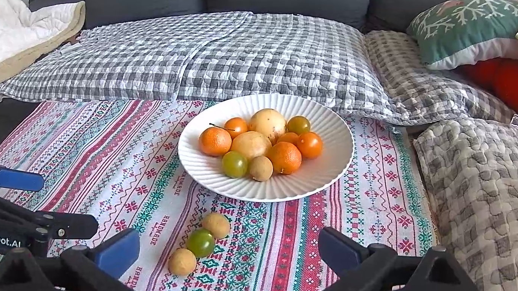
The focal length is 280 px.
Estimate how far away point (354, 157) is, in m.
0.343
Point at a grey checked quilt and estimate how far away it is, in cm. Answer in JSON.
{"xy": [464, 180], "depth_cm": 23.9}
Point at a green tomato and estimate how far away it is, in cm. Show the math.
Position in the image: (200, 243)
Edge pixels: (190, 234), (211, 252)
Span in the image = √((211 - 190)² + (252 - 234)²) = 28 px
Physical span ≈ 2.6 cm
Depth = focal length · physical span / span in the image = 280 · 2.6 / 28 = 26.0 cm
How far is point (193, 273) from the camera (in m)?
0.252
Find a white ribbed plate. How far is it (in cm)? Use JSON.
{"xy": [315, 175], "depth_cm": 29.3}
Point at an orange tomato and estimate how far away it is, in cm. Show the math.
Position in the image: (309, 143)
Edge pixels: (303, 133), (317, 157)
Span in the image = √((317 - 303)² + (157 - 133)²) = 28 px
Physical span ≈ 3.2 cm
Depth = focal length · physical span / span in the image = 280 · 3.2 / 28 = 32.0 cm
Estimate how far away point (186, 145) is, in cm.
34.0
